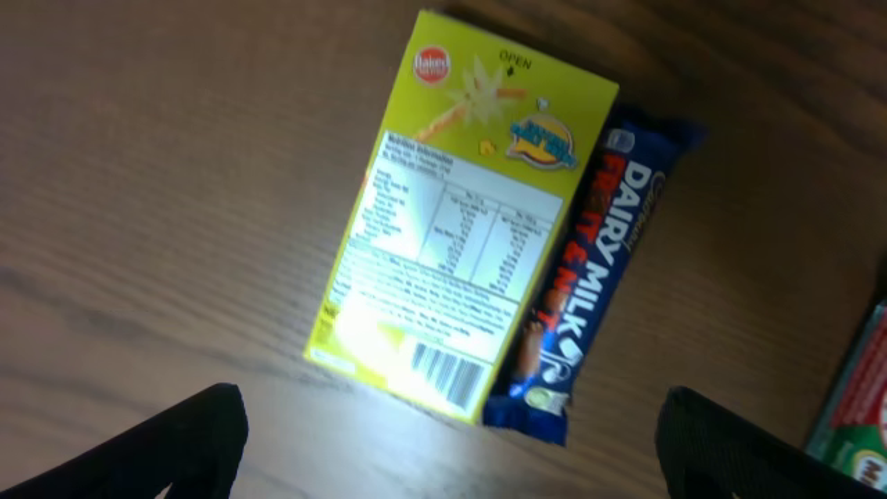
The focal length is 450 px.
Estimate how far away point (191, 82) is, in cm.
20.3
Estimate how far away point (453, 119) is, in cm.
17.3
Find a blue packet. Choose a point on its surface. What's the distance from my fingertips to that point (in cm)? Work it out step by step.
Where the fingertips would meet: pixel (443, 409), depth ≈ 9.5 cm
Blue packet: pixel (645, 143), depth ≈ 17.5 cm
Ahead = object depth - fingertip depth = 17.5 - 9.5 = 8.0 cm
Right of the fingertips ≈ 7.8 cm
Down from the fingertips ≈ -7.5 cm
Distance = sqrt(ahead^2 + right^2 + down^2) = sqrt(8.0^2 + 7.8^2 + (-7.5)^2) = 13.5 cm
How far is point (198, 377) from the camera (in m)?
0.228
